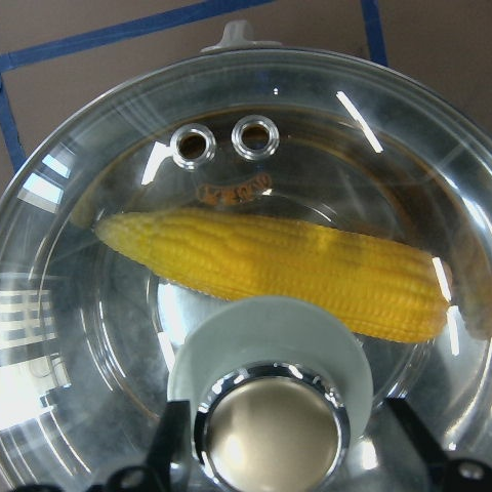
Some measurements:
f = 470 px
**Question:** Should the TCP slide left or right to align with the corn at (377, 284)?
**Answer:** right

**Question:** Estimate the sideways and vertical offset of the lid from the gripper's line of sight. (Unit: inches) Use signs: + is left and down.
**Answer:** -0.8, -3.4

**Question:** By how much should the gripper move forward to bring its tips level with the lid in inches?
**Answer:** 3.8

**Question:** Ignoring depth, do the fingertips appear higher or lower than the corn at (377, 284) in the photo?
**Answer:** lower

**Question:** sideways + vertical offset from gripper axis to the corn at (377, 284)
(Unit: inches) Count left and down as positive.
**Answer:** -1.9, -1.4

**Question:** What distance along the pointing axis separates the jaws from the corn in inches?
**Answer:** 2.6

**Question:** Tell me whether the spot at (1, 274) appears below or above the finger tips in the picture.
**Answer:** above

